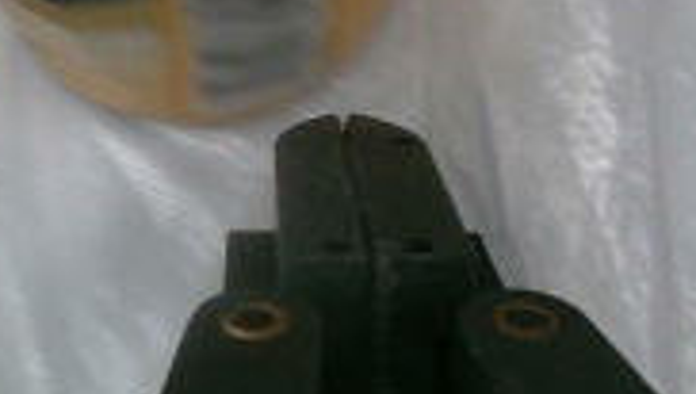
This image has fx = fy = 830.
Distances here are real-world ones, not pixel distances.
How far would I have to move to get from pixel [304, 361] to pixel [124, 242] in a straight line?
roughly 2.8 in
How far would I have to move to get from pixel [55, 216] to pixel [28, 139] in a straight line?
roughly 0.6 in
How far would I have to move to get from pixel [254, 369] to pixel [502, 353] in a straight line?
roughly 0.8 in
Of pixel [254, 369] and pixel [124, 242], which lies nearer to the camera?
pixel [254, 369]
